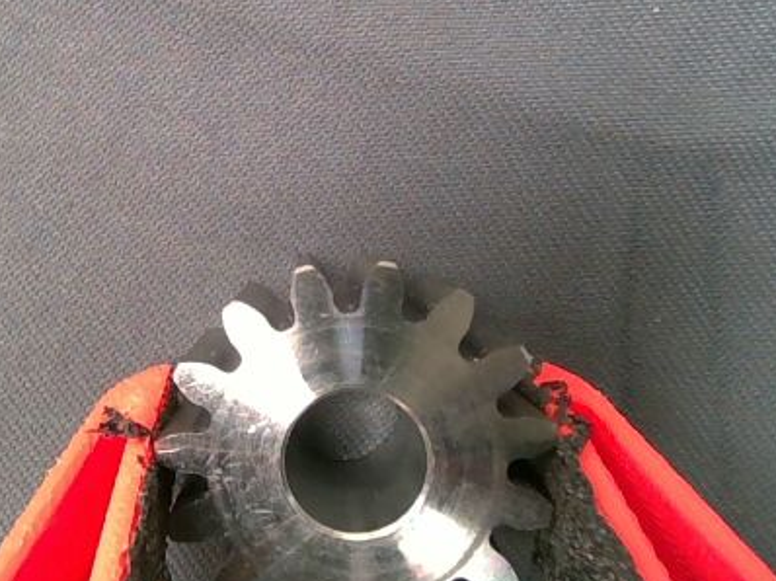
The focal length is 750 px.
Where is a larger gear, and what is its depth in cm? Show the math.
Pixel: (359, 533)
Opposite edges: (182, 509), (516, 415)
Apparent size = √((516 - 182)² + (509 - 415)²) = 347 px
True size ≈ 3.6 cm
Distance = focal length · true size / apparent size = 750 · 3.6 / 347 = 7.8 cm
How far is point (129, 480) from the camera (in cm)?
7.3
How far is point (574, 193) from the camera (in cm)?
10.8
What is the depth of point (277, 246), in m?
0.11
